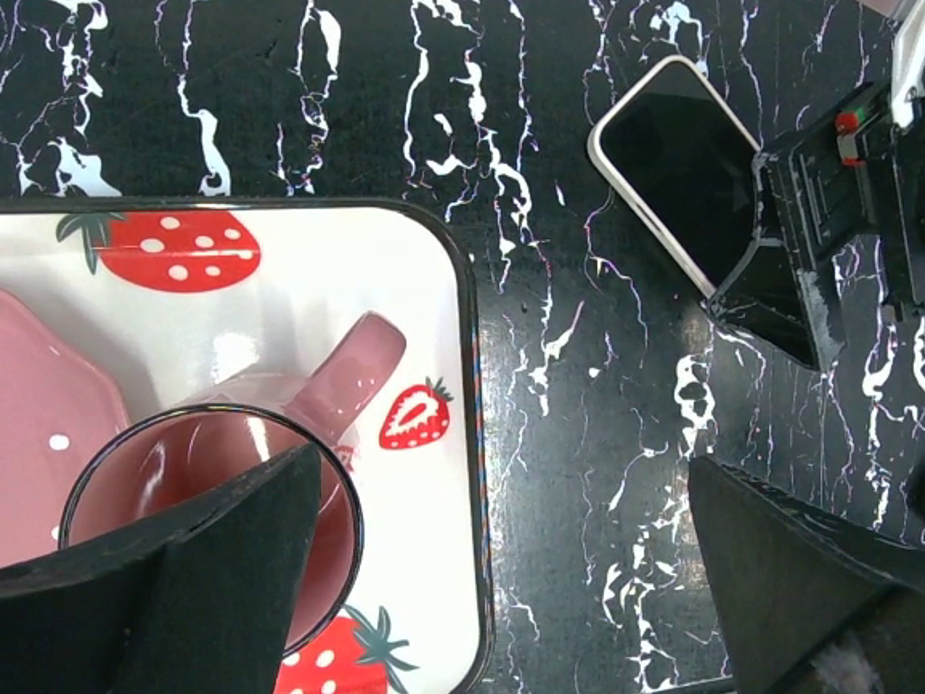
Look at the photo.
**Question:** Robot, how far are your fingertips from the strawberry-print tray seen at [212, 289], in cm? Number only.
**Answer:** 20.7

**Question:** Relative to my fingertips, how far to the side is the phone seen at [668, 145], in cm?
**Answer:** right by 8.1

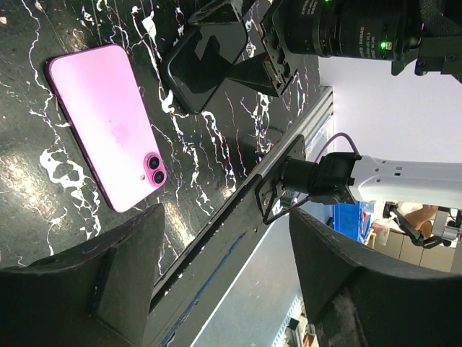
**Question:** Robot, how far are your fingertips from the purple phone seen at [94, 82], in cm? Number only.
**Answer:** 17.1

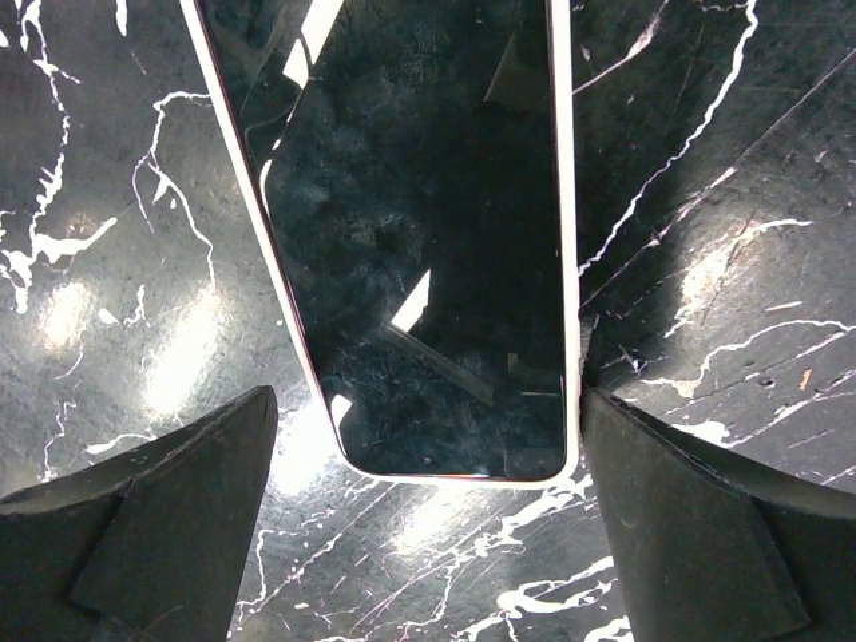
**Question:** Robot, how far are your fingertips from the phone seen at [408, 186], in cm? Number only.
**Answer:** 6.1

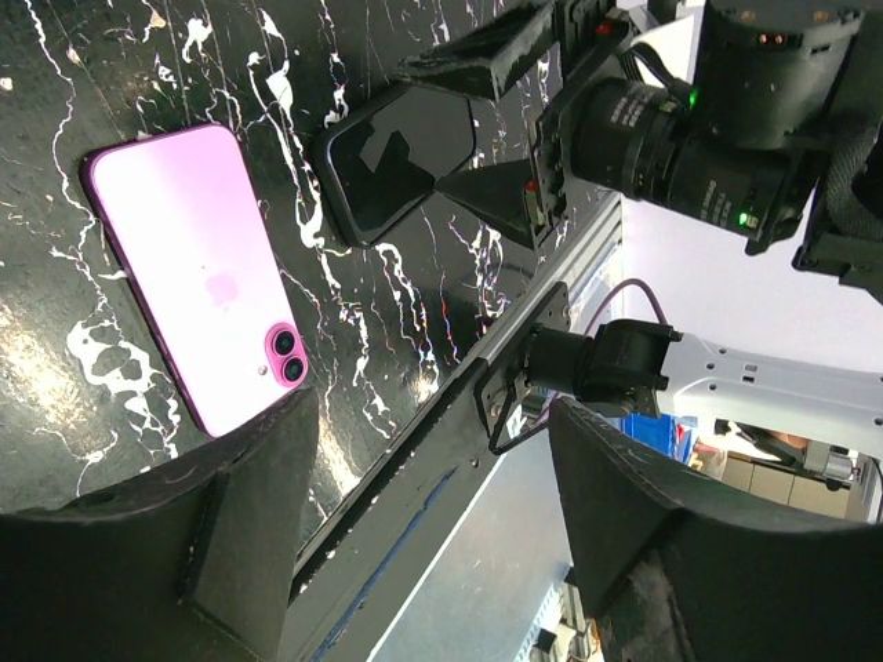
**Question:** Robot, how far are your fingertips from the purple phone seen at [173, 196], in cm? Number only.
**Answer:** 16.7

